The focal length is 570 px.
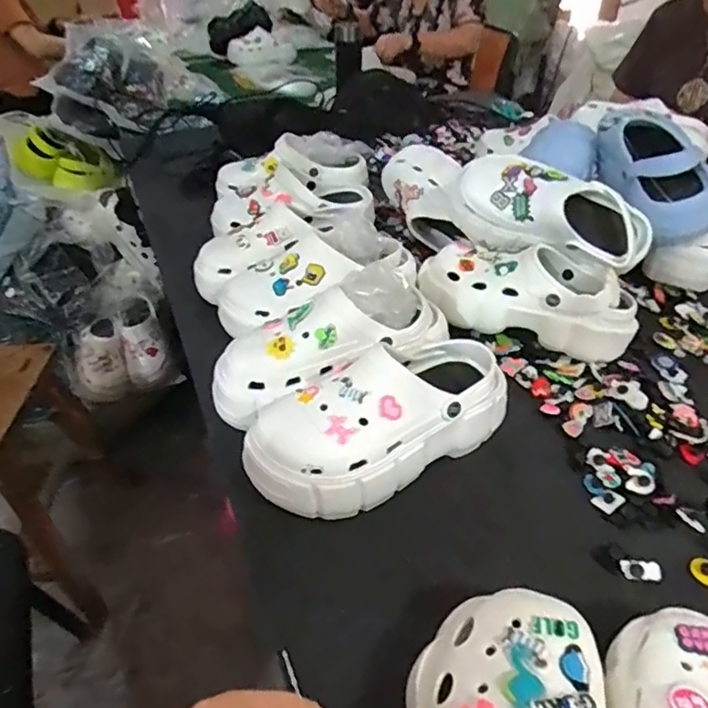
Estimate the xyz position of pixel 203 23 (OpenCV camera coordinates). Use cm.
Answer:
(-63.6, -140.1, 240.4)

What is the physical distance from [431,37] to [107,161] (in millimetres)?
1247

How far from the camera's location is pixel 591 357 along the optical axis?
0.681 meters

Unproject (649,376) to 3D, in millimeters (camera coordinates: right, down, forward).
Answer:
(346, 26, 666)

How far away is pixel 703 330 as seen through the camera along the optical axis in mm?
737

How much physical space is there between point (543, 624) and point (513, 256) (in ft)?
1.485

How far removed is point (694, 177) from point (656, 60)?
729mm

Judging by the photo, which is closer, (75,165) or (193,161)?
(193,161)

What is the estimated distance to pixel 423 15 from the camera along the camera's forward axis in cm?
208.5

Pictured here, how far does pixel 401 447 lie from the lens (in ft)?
1.686

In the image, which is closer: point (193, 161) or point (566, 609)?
point (566, 609)

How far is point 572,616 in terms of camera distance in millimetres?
383

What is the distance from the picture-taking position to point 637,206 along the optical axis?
723mm

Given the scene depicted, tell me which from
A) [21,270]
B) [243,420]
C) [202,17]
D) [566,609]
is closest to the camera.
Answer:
[566,609]

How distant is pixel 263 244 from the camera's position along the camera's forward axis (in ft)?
2.476

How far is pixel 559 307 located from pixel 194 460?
1.058 meters

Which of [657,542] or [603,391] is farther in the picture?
[603,391]

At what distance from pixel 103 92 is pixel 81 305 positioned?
0.553 m

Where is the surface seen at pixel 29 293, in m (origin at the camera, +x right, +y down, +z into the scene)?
(-0.772, -0.144, 1.352)

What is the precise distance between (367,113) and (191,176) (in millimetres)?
442

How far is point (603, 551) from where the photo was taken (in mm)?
502

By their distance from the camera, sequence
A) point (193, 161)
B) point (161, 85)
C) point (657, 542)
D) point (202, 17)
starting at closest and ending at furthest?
point (657, 542) → point (193, 161) → point (161, 85) → point (202, 17)

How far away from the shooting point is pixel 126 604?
1.372 m
